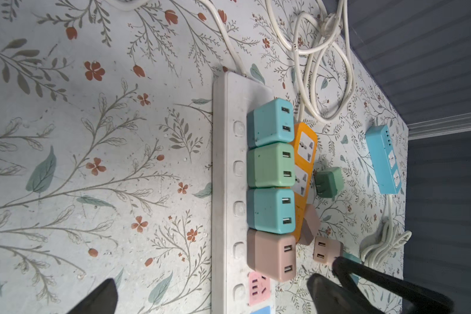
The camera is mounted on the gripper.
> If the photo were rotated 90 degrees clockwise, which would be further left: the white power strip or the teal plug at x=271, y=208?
the teal plug
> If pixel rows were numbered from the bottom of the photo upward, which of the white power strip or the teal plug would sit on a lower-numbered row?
the teal plug
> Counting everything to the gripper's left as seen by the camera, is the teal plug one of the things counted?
no
